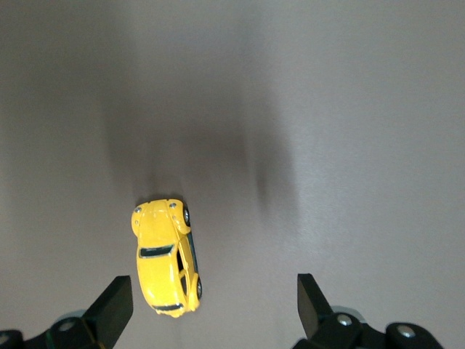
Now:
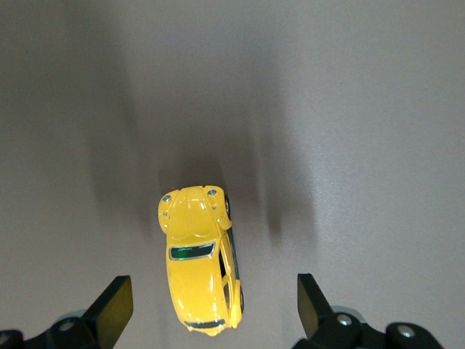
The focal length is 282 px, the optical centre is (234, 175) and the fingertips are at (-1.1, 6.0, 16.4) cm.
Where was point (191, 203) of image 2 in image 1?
[156, 214]
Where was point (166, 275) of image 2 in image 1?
[136, 270]
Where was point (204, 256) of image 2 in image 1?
[165, 255]
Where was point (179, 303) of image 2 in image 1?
[147, 291]
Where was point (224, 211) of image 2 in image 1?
[182, 220]
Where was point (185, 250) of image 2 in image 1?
[151, 250]
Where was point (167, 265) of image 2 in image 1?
[137, 262]
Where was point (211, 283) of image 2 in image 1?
[171, 276]
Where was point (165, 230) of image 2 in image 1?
[136, 235]
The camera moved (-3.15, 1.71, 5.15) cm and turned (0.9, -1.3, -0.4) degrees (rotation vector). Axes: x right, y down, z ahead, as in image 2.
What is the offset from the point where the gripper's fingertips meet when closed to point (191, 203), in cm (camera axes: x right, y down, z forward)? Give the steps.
In image 1: (156, 214)
Lens distortion: small
With the camera's turn undone = (156, 214) rotated by (-0.9, 1.3, 0.4) degrees = (162, 218)
Shift in x = 162 - 191 = -29 px
Pixels from centre = 162 - 234 = -72 px
Depth = (focal length * move right - pixels from centre * move ahead) / shift = (282 * (-3.15) - (-72) * 5.15) / (-29) = (-888.3 - (-370.8)) / (-29) = -517.5 / (-29) = 17.8 cm
Right of the camera = (x - centre x) * depth / focal length = (191 - 234) * 17.8 / 282 = -2.7 cm
Down from the camera = (y - centre y) * depth / focal length = (203 - 175) * 17.8 / 282 = 1.8 cm
From the fingertips = (right, down, depth) - fingertips = (-2.7, 1.8, 17.8) - (-1.1, 6.0, 16.4) = (-1.6, -4.2, 1.4) cm
Between the fingers? no
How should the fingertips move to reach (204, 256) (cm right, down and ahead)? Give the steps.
In image 1: (165, 255)
Lens distortion: small
With the camera's turn undone = (165, 255) rotated by (-0.9, 1.3, 0.4) degrees = (171, 259)
Shift in x = 171 - 204 = -33 px
Pixels from centre = 171 - 234 = -63 px
Depth = (focal length * move right - pixels from centre * move ahead) / shift = (282 * (-3.15) - (-63) * 5.15) / (-33) = (-888.3 - (-324.45)) / (-33) = -563.85 / (-33) = 17.1 cm
Right of the camera = (x - centre x) * depth / focal length = (204 - 234) * 17.1 / 282 = -1.8 cm
Down from the camera = (y - centre y) * depth / focal length = (256 - 175) * 17.1 / 282 = 4.9 cm
From the fingertips = (right, down, depth) - fingertips = (-1.8, 4.9, 17.1) - (-1.1, 6.0, 16.4) = (-0.7, -1.1, 0.7) cm
Between the fingers? maybe
